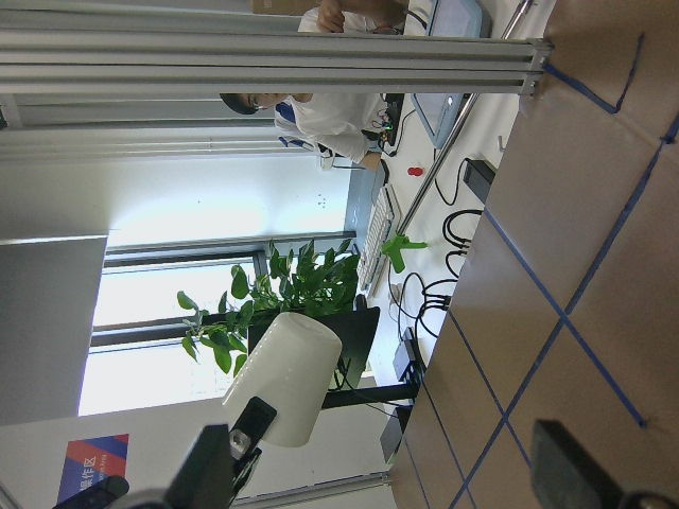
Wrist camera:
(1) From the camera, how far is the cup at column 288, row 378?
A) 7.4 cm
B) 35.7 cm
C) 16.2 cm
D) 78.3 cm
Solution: B
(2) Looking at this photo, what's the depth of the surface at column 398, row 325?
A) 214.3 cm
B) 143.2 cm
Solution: B
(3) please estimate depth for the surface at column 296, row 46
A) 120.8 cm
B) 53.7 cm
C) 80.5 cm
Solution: B
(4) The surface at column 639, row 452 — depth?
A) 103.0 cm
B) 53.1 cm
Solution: B
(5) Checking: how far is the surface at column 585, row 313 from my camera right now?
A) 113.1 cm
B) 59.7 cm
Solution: B
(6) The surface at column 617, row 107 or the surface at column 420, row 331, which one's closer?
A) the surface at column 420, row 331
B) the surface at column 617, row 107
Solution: B
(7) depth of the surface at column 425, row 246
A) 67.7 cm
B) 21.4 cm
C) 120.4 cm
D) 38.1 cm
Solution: C
